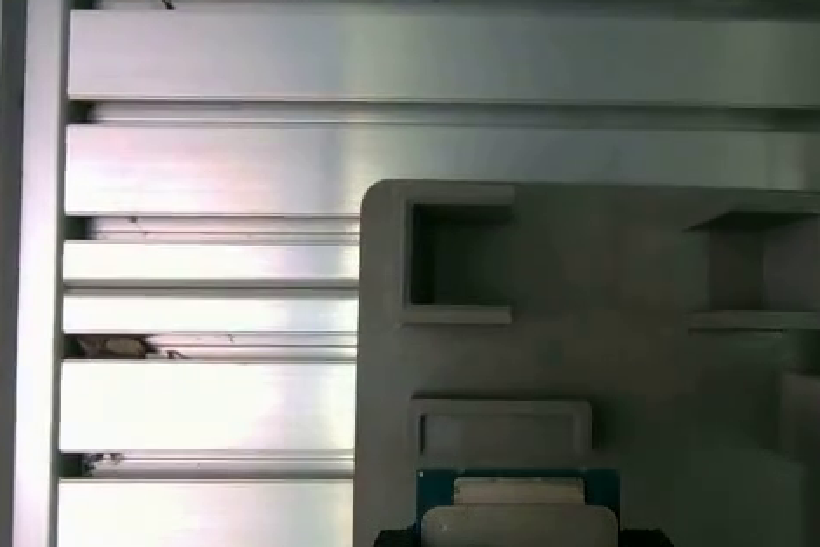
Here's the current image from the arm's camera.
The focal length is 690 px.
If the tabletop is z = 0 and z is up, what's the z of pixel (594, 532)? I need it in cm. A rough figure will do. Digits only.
9

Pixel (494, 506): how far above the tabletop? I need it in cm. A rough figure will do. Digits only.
9

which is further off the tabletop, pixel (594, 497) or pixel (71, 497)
pixel (594, 497)

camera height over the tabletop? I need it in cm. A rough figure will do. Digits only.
23

